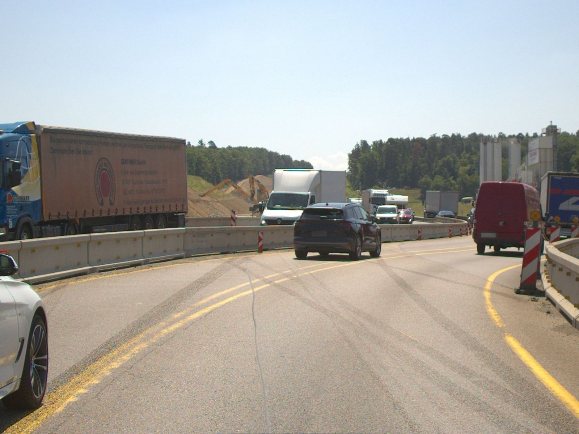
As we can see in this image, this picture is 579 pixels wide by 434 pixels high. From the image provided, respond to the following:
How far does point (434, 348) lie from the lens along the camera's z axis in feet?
43.8

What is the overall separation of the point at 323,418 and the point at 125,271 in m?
18.3

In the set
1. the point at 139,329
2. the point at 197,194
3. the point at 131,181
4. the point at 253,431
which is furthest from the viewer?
the point at 197,194

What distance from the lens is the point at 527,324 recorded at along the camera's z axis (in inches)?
644

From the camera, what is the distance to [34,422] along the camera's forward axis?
28.4 ft

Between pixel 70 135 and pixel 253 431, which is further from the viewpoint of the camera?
pixel 70 135

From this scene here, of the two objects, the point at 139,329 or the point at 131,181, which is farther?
the point at 131,181

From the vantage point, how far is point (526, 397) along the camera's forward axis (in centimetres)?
1025

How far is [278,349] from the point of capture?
12.9 m

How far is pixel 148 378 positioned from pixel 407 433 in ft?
10.3

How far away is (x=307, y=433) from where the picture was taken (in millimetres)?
8291

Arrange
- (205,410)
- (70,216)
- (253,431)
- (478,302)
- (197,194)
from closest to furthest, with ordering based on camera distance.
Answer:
(253,431)
(205,410)
(478,302)
(70,216)
(197,194)

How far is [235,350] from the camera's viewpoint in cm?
1284

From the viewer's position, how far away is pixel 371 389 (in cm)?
1030

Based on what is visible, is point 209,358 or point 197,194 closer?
point 209,358

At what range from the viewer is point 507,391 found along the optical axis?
1038cm

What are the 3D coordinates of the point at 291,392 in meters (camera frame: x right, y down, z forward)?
(0.02, 1.42, 10.08)

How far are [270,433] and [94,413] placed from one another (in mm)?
1417

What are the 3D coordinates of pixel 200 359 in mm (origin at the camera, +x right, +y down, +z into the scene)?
(-865, 1374, 12067)

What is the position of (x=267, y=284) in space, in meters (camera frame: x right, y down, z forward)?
(-0.41, 1.26, 23.52)

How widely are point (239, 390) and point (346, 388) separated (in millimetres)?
992

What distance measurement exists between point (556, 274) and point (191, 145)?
28.2 metres

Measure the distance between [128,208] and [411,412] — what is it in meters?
34.8
